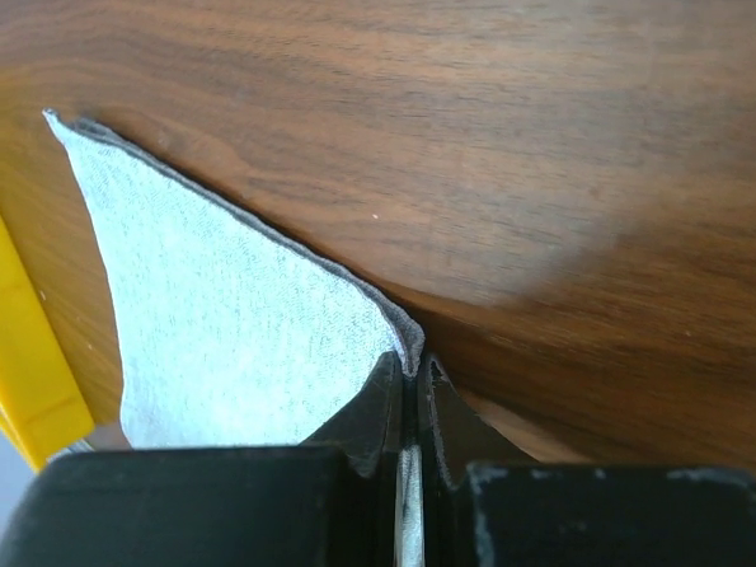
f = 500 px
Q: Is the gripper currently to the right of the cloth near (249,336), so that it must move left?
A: Yes.
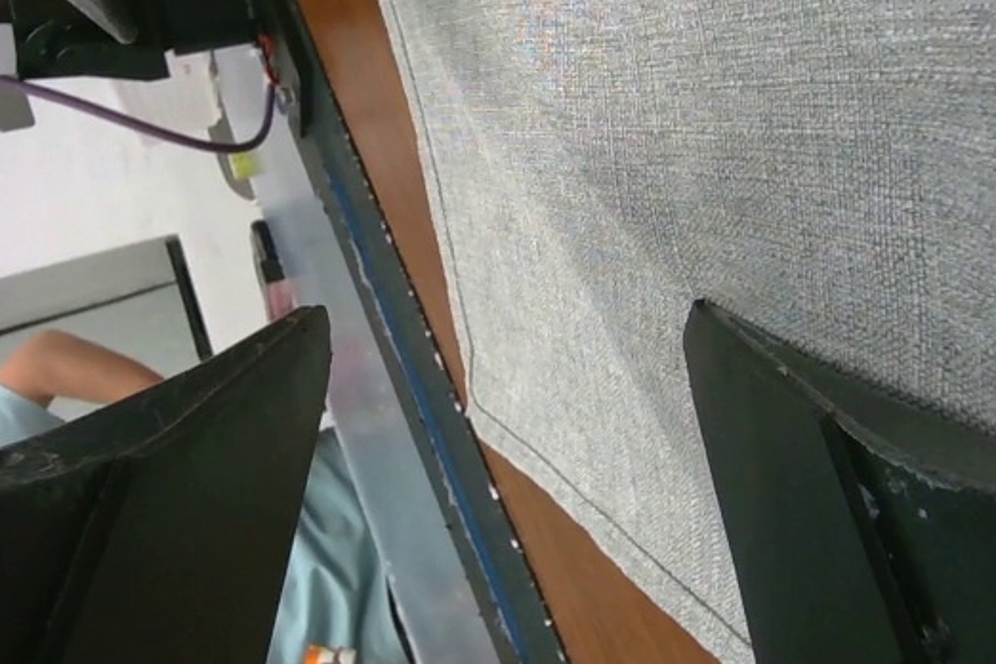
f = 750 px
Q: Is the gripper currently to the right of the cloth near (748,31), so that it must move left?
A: No.
